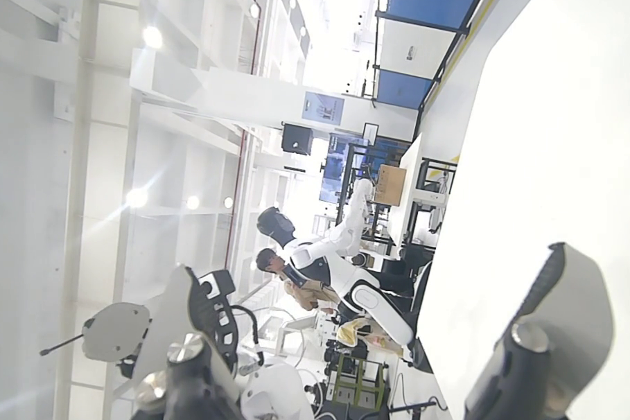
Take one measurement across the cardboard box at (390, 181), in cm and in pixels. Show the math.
Actual size ≈ 23.1 cm
Edges: (386, 204), (393, 166)
Size in the image = √((393 − 386)² + (204 − 166)²) = 39 px
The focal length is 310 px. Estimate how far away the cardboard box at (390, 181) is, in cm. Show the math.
Distance from the camera = focal length × actual size ÷ size in the image = 310 × 23.1 ÷ 39 = 183.6 cm
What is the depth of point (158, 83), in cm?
315.6
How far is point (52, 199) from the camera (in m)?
2.760
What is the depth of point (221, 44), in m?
4.213
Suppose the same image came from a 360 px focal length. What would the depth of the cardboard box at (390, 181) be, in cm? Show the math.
Distance from the camera = focal length × actual size ÷ size in the image = 360 × 23.1 ÷ 39 = 213.2 cm
